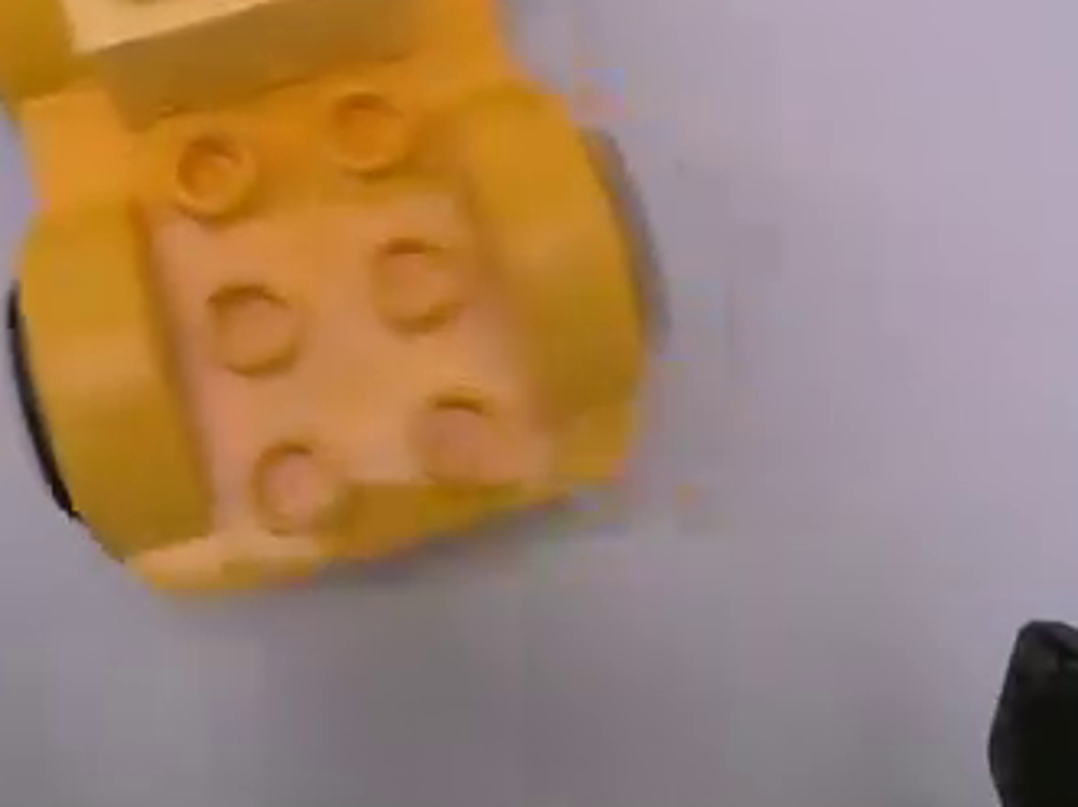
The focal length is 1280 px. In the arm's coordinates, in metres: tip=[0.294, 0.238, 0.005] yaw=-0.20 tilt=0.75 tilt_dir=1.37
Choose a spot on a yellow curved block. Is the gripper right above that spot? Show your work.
Yellow curved block: pixel (340, 330)
Going straight down, the gripper lands at: (378, 682)
Gap right in the image ≈ -0.003 m
Gap up in the image ≈ 0.034 m
Image right, in the arm's axes = (cos(yaw), sin(yaw)) = (cos(-0.20), sin(-0.20)) = (0.980, -0.199)
Image up, in the arm's axes = (-sin(yaw), cos(yaw)) = (0.199, 0.980)
Move = gap right * image right + gap up * image up = -0.003 * (0.980, -0.199) + 0.034 * (0.199, 0.980) = (0.004, 0.034) m
New position = tip + move = (0.294, 0.238) + (0.004, 0.034) = (0.298, 0.272) m
Length of the move = sqrt(0.004^2 + 0.034^2) = 0.034 m
Lined up (within 0.02 m)? 0.034 >= 0.02, so no
